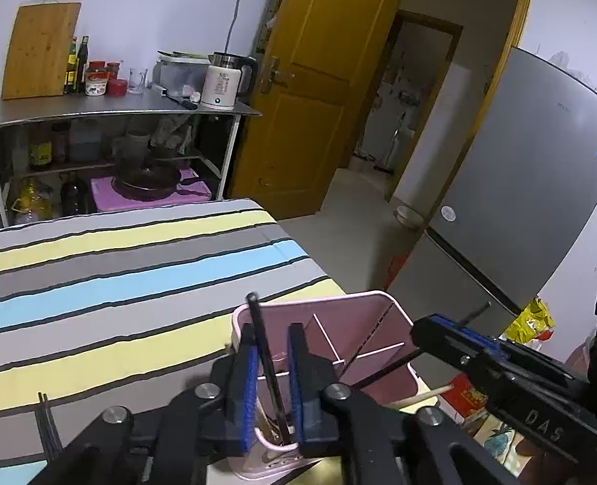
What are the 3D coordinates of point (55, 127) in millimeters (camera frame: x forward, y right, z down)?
(916, -1028, -511)

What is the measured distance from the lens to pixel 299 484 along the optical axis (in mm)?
215

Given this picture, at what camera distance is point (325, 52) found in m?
1.352

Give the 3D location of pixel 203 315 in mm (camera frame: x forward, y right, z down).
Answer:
(344, -114, 88)

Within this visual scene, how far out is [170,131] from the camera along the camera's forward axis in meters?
1.265

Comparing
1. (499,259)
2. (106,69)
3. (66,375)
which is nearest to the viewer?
(66,375)

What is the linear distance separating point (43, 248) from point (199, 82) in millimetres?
1108

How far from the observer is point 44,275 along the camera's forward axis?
0.288 m

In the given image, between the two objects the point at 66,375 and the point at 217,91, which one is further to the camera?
the point at 217,91

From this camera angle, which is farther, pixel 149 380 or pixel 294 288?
pixel 294 288

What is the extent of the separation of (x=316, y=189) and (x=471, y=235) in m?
1.263

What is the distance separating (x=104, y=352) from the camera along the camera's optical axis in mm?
253

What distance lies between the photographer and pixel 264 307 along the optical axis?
0.210 metres

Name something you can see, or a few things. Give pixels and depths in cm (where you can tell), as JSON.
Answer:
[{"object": "dark chopstick", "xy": [267, 363]}, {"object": "pale wooden utensil", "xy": [420, 397]}, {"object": "pink utensil holder", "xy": [383, 308], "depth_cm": 26.3}, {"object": "striped cloth", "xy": [83, 264], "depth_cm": 32.9}]

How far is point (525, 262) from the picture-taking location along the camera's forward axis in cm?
79.2

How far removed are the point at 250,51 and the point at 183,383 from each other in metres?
1.713

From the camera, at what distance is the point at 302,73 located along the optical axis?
1354 millimetres

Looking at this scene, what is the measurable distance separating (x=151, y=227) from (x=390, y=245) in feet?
6.670
